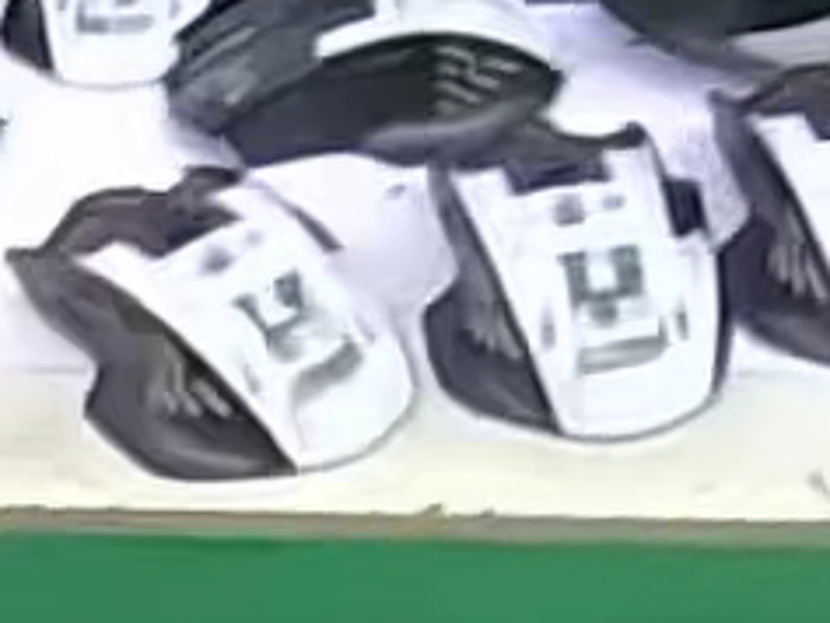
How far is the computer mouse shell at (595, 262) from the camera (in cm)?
52.2
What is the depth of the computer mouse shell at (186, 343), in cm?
52.1
